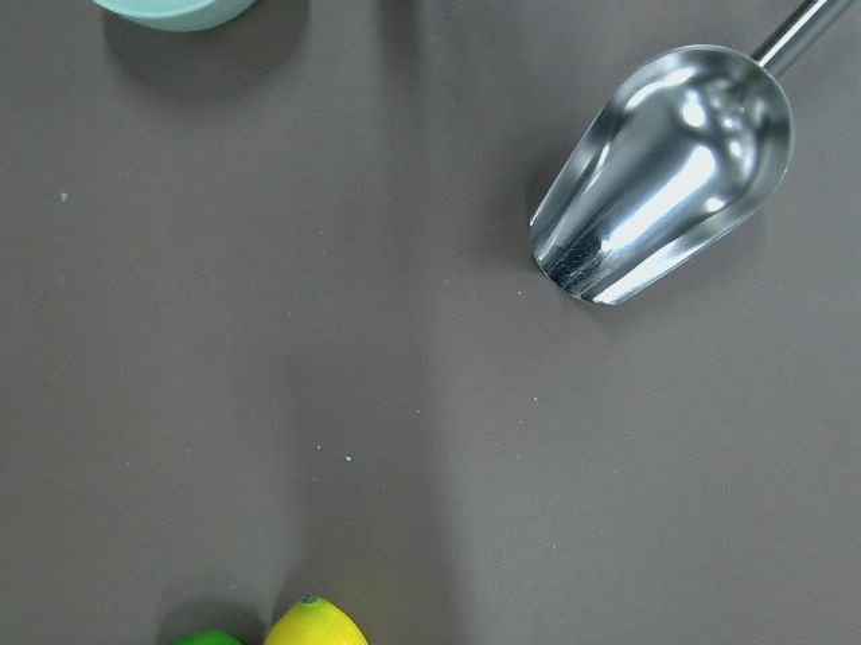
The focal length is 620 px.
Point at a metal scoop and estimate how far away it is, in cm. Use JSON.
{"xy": [658, 176], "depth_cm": 34.0}
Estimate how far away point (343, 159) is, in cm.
38.0
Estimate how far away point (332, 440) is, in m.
0.377
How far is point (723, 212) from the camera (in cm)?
33.3
